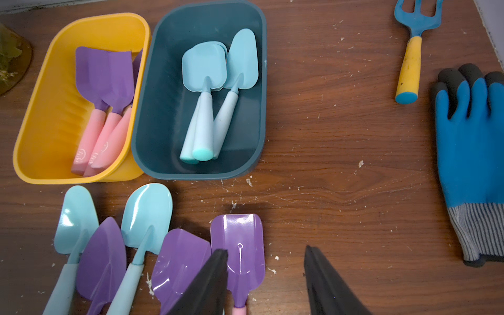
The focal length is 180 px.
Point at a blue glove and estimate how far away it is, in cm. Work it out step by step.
Position in the image: (468, 99)
Edges: (467, 64), (467, 265)
Size in the image = 265 - 64 = 201 px
True size ≈ 25.8 cm
Distance = focal length · true size / size in the image = 180 · 25.8 / 201 = 23.1 cm
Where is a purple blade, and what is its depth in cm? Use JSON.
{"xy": [186, 251], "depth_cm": 23.0}
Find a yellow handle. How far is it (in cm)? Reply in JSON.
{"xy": [407, 94], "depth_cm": 25.4}
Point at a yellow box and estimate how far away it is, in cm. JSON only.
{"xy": [58, 112], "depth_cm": 28.2}
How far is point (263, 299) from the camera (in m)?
0.222
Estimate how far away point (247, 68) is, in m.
0.286
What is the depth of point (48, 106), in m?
0.272
